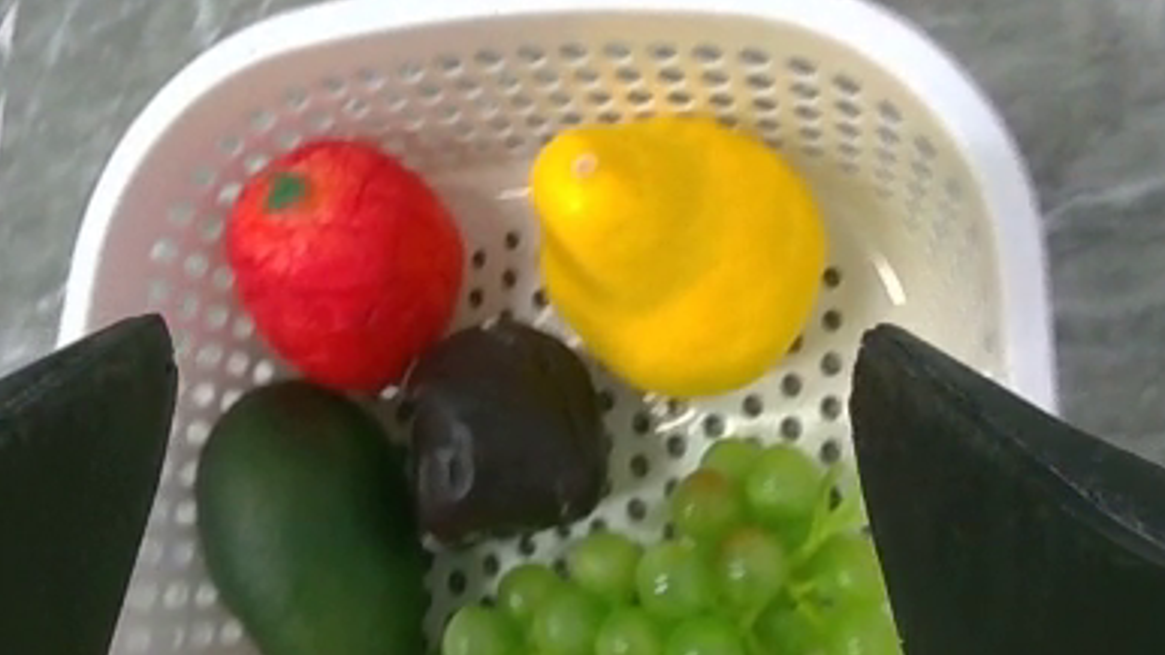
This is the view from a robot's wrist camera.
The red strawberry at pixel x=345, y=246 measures 66 mm across.
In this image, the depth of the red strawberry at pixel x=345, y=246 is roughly 309 mm.
